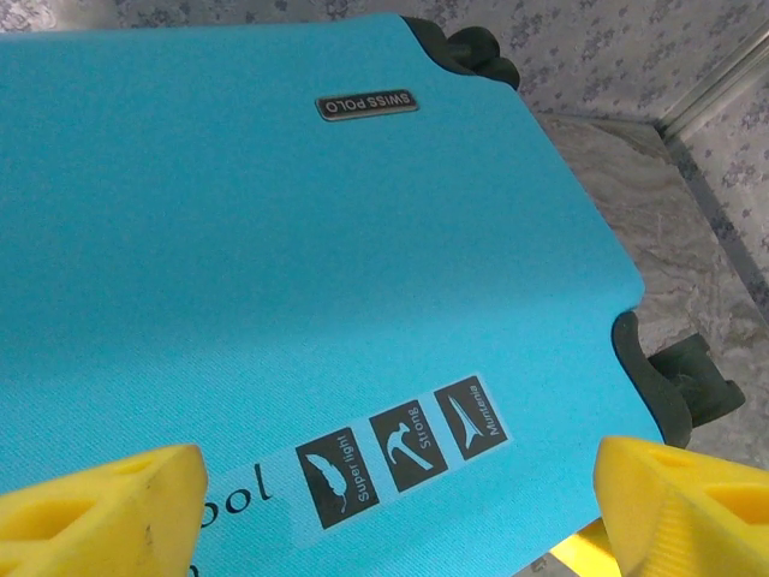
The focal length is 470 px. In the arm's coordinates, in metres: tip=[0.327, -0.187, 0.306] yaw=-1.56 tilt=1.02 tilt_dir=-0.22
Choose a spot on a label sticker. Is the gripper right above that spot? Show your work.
Label sticker: pixel (410, 447)
Spot straight below the gripper: (320, 503)
Offset right in the image ≈ 0.031 m
Offset up in the image ≈ 0.020 m
Image right, in the arm's axes = (cos(yaw), sin(yaw)) = (cos(-1.56), sin(-1.56)) = (0.011, -1.000)
Image up, in the arm's axes = (-sin(yaw), cos(yaw)) = (1.000, 0.011)
Move = offset right × image right + offset up × image up = 0.031 × (0.011, -1.000) + 0.020 × (1.000, 0.011) = (0.020, -0.031) m
Goal = tip + move = (0.327, -0.187) + (0.020, -0.031) = (0.347, -0.218) m
Length of the move = √(0.020² + (-0.031)²) = 0.037 m
Lined up (within 0.02 m)? 0.037 ≥ 0.02, so no
